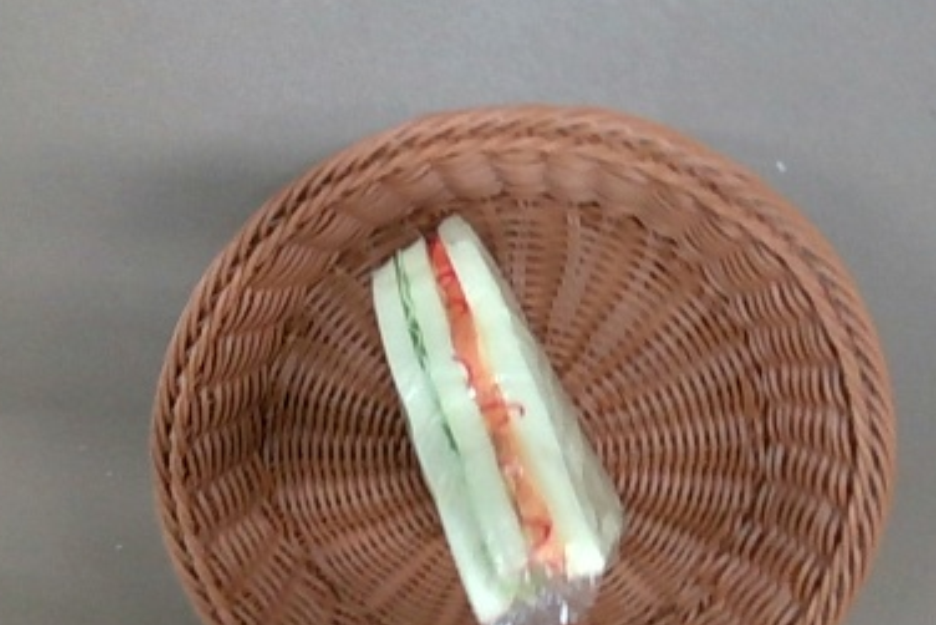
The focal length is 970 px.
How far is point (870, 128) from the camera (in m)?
0.389
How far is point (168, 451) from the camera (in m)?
0.392
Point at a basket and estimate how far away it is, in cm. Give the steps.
Position in the image: (703, 324)
Opposite edges: (153, 444), (892, 444)
Span in pixels = 892 − 153 = 739 px
Physical span ≈ 29.0 cm
Distance = focal length × physical span ÷ span in pixels = 970 × 29.0 ÷ 739 = 38.1 cm
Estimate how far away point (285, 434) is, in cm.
43.2
